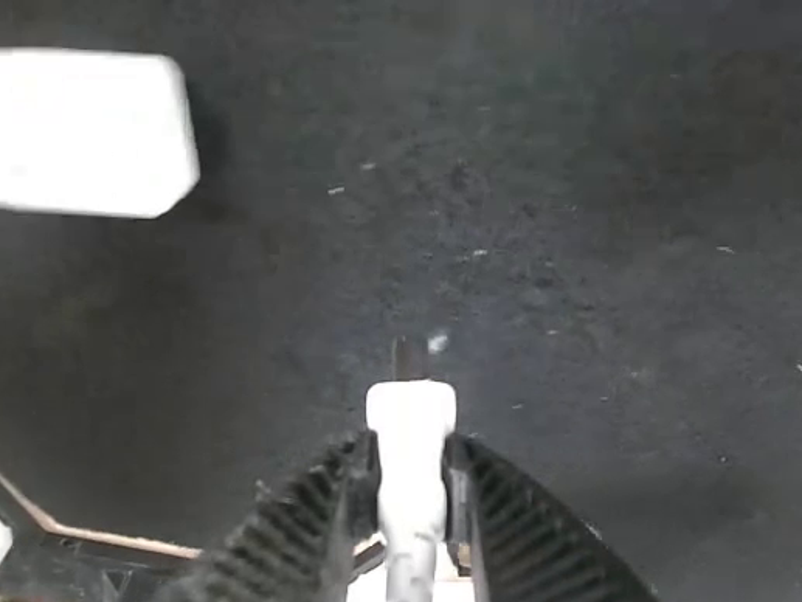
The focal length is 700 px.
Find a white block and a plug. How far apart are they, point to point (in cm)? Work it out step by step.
White block: at (72, 132), depth ~ 14.8 cm
Plug: at (413, 407), depth ~ 13.0 cm
Offset across the image ~ 9.1 cm
Depth offset = 14.8 - 13.0 = 1.8 cm
Distance = sqrt(offset across the image**2 + depth offset**2) = sqrt(9.1**2 + 1.8**2) = 9.3 cm
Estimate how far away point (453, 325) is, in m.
0.19
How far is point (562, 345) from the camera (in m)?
0.19
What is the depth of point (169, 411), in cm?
21.4
